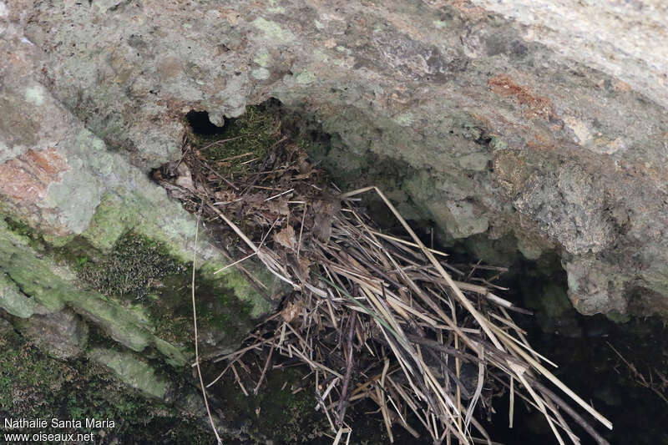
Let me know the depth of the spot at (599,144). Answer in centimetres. The camera is separated from the spot at (599,144) by 67.1 cm.
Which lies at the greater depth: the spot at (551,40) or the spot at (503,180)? Given the spot at (551,40) and the spot at (503,180), the farther one from the lens is the spot at (503,180).
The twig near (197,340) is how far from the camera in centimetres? From where the picture was taken, the twig near (197,340) is about 78.0 cm away.
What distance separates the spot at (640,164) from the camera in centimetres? From the lens, the spot at (640,164) is about 67.8 cm away.
